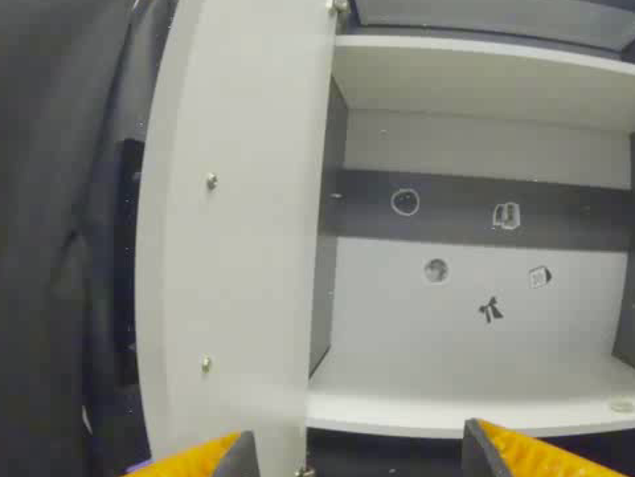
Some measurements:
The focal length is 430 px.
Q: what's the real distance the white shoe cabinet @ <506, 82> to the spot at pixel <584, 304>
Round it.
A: 46 centimetres
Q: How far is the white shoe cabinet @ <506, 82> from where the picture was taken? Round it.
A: 49 centimetres
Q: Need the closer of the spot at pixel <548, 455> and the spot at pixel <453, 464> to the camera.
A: the spot at pixel <548, 455>
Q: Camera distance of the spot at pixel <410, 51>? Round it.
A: 44 centimetres
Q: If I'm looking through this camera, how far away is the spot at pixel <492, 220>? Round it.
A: 65 centimetres
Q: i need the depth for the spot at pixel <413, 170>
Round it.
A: 66 centimetres
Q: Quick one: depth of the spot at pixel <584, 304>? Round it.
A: 63 centimetres
